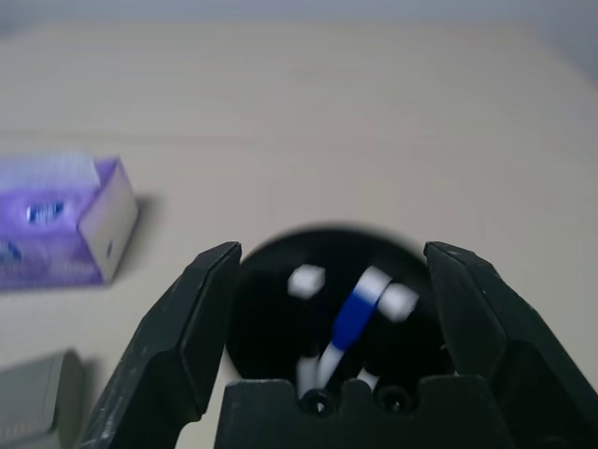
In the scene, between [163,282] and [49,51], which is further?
[49,51]

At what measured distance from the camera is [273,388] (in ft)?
0.206

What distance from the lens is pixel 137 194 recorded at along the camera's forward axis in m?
0.381

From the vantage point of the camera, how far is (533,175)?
0.374 m

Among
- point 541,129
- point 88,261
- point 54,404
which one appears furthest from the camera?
point 541,129

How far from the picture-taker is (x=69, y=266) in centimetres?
26.9

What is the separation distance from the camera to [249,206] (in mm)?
356

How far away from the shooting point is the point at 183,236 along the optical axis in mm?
330

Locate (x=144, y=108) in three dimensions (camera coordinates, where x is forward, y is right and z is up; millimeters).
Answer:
(539, -223, 172)

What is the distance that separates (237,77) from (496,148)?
41.2 cm

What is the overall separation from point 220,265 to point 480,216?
0.969 ft

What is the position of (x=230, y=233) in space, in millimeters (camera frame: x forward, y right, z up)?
(330, -58, -8)

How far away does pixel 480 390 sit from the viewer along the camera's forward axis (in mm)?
61

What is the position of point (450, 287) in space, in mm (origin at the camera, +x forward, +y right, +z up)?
(105, 45, -18)

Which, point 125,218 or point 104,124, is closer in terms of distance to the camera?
point 125,218

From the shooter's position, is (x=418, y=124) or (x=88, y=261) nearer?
(x=88, y=261)

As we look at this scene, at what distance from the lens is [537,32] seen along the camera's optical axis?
734 millimetres

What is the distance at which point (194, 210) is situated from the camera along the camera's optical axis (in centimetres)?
35.5

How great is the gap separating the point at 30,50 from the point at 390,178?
0.864 m

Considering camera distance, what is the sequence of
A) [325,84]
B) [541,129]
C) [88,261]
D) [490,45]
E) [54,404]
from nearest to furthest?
[54,404] → [88,261] → [541,129] → [325,84] → [490,45]

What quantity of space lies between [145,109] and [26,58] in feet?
1.433

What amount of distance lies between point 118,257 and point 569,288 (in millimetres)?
353

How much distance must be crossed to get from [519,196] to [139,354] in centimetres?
37.3
